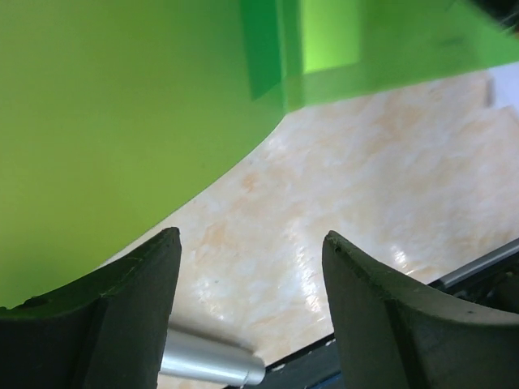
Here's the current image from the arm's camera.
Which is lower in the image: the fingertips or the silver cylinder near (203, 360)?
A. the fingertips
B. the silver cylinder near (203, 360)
B. the silver cylinder near (203, 360)
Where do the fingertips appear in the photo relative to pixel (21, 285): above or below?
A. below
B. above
B. above
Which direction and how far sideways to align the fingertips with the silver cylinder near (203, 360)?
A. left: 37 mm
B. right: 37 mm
A. left: 37 mm
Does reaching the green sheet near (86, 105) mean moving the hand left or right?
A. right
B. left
B. left
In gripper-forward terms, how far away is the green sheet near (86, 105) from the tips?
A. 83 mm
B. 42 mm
A. 83 mm
